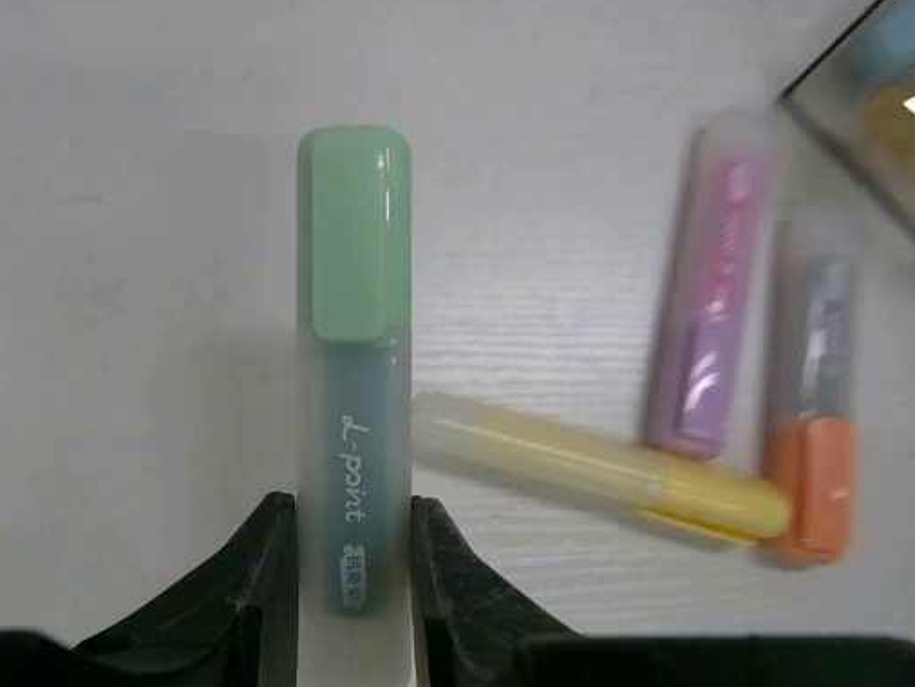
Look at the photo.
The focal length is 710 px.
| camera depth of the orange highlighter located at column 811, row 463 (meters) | 0.218 |
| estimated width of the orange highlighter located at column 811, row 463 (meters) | 0.023 |
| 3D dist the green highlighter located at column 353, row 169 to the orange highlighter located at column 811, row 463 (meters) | 0.171 |
